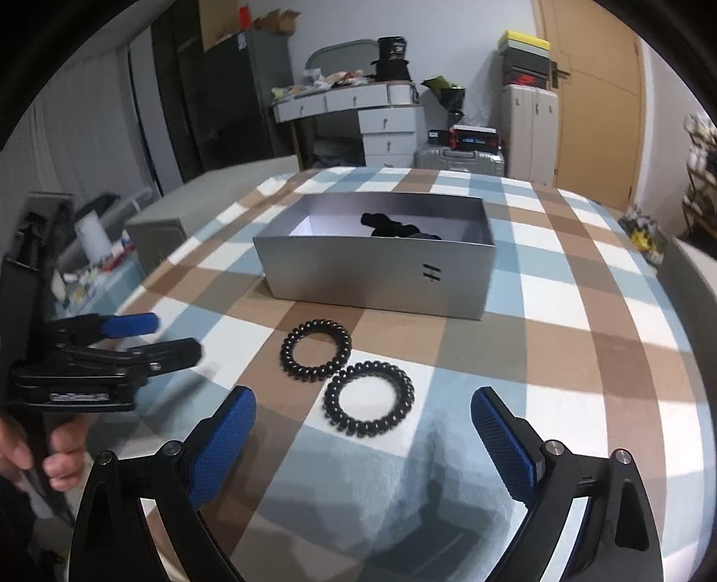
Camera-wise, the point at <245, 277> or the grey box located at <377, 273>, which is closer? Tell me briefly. It's the grey box located at <377, 273>.
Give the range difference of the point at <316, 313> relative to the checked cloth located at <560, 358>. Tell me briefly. The gap is 6.3 cm.
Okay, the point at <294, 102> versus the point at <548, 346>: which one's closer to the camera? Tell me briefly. The point at <548, 346> sits closer.
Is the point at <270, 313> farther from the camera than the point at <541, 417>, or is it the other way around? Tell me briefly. Looks like the point at <270, 313>.
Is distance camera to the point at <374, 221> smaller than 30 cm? yes
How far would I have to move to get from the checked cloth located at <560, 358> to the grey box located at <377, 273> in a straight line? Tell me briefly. Roughly 14.8 cm in a straight line.
